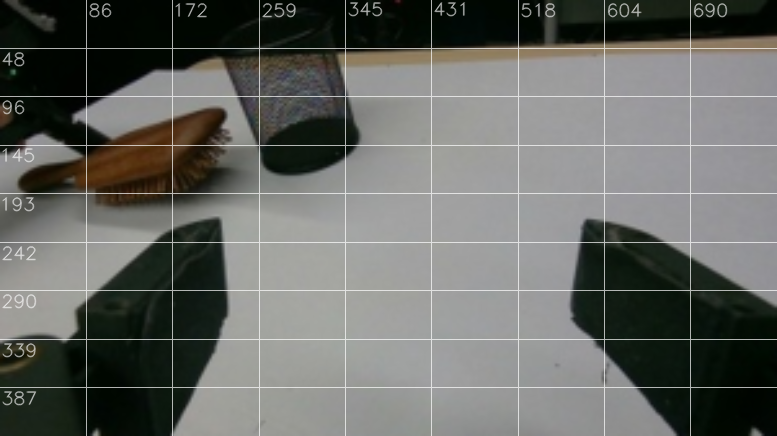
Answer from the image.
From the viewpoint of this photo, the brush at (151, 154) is 34.1 cm away.
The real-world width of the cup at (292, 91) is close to 7.5 cm.
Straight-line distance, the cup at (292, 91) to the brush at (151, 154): 12.1 cm.
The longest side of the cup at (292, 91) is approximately 12.6 cm.
